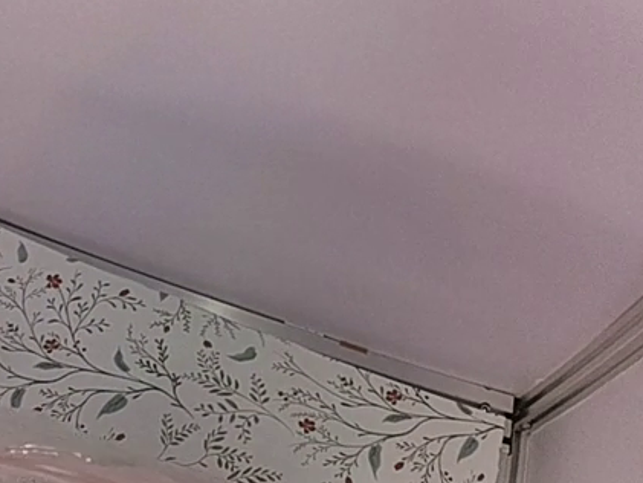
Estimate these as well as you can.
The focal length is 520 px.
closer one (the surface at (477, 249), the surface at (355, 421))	surface at (477, 249)
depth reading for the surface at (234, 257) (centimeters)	47.9
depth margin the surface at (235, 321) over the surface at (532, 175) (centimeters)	18.5
